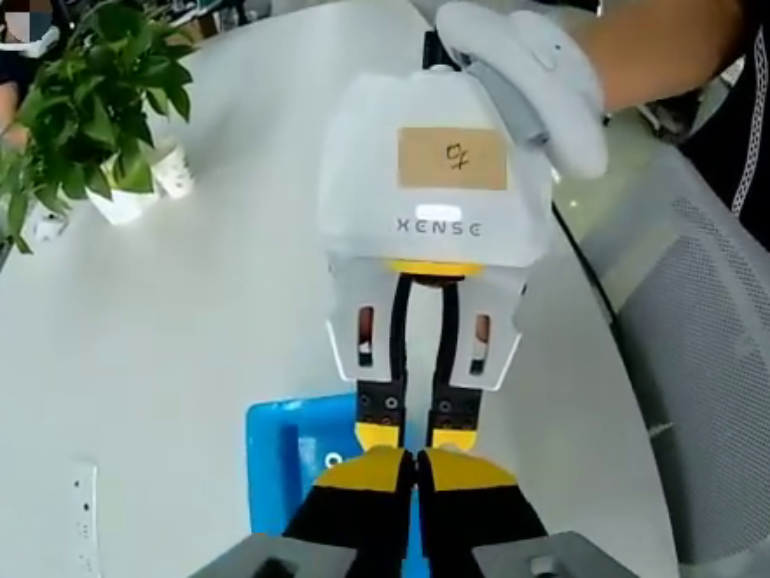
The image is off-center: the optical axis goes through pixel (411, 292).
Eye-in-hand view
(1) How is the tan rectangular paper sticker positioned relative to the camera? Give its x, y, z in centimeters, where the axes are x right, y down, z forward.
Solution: (0.6, -2.9, 8.1)
